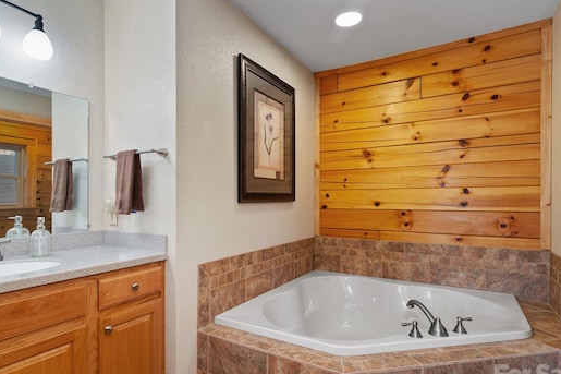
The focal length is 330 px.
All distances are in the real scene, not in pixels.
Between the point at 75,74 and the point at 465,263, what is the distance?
2940 mm

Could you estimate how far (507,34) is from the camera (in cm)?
249

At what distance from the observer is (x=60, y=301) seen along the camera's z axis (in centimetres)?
121

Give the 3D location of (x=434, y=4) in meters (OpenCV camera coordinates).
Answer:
(0.95, -1.13, 2.16)

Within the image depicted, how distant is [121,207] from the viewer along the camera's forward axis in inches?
65.8

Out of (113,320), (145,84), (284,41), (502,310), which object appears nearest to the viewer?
(113,320)

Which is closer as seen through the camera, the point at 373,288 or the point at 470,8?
the point at 470,8

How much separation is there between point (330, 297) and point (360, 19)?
210 cm

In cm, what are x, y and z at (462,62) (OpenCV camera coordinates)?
(137, -94, 263)

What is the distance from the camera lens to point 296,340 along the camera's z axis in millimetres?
1622

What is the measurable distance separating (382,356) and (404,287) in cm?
119

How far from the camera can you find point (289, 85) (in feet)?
8.94

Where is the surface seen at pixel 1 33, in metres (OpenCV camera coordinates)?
(-1.37, -0.75, 1.55)

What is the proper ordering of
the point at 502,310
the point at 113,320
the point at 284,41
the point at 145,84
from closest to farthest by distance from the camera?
the point at 113,320
the point at 145,84
the point at 502,310
the point at 284,41

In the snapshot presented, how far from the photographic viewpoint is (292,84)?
9.25 ft

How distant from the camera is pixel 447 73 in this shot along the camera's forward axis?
2.68 metres

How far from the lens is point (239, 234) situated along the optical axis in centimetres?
214

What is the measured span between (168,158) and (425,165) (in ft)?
6.63

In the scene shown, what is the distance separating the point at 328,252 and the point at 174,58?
212cm

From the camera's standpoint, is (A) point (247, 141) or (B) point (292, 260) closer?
(A) point (247, 141)

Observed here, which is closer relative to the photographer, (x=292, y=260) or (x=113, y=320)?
(x=113, y=320)

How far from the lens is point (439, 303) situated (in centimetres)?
250

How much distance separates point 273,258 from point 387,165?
1.26 m
